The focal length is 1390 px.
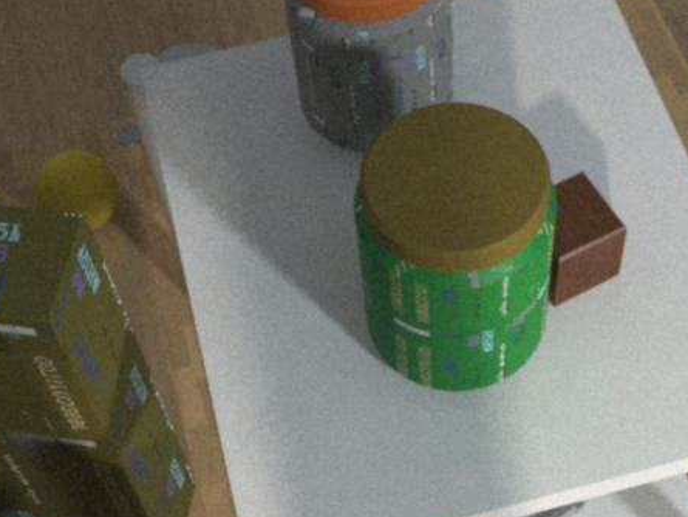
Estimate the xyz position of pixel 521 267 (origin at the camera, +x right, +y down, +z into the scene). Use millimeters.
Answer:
(72, 3, 559)

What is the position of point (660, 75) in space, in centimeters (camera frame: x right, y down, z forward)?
(23.6, -13.7, 103.1)

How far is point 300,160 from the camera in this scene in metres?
0.716

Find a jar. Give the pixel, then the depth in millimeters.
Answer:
(455, 245), 544 millimeters

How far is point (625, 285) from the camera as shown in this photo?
0.662 meters

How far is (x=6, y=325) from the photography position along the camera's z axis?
0.608 metres

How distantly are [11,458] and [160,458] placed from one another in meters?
0.088

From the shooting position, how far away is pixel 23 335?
24.12 inches

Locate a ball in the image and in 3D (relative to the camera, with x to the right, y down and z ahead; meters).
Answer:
[78, 186], at (-0.179, -0.048, 0.949)

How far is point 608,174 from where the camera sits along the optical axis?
0.697 meters

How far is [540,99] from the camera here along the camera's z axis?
2.381 ft

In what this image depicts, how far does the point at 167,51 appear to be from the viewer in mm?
915

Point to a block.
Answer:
[583, 240]

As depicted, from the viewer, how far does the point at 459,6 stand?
0.764m
